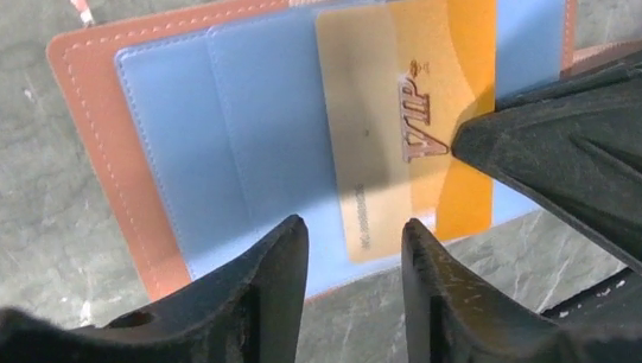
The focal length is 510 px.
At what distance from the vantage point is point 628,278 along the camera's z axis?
263mm

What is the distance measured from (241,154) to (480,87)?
0.251 ft

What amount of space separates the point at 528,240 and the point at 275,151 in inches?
5.10

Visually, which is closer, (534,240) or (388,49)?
(388,49)

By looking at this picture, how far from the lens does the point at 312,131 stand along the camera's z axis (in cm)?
15.3

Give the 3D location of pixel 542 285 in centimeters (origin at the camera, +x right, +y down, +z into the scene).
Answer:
(10.7, 5.0, 23.7)

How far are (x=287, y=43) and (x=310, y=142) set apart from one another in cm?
3.0

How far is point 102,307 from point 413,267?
0.335 ft

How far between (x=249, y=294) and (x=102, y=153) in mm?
69

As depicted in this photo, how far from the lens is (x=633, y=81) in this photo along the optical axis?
132mm

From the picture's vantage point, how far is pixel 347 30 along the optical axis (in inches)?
5.59

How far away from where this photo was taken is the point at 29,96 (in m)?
0.13

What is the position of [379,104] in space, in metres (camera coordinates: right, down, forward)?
(0.018, -0.023, 0.153)

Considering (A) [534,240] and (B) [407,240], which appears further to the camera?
(A) [534,240]

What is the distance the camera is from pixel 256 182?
155mm

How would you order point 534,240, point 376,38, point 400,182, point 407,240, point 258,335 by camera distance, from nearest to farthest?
point 258,335 < point 407,240 < point 376,38 < point 400,182 < point 534,240

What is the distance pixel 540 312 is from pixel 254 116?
0.598 feet

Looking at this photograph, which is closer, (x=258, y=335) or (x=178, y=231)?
(x=258, y=335)

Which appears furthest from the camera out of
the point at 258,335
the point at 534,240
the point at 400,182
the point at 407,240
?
the point at 534,240

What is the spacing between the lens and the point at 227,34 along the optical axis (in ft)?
0.44

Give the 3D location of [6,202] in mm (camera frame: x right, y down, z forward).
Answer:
(-80, 5, 139)

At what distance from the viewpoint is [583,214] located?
0.15 metres

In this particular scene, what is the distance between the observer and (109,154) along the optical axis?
137mm
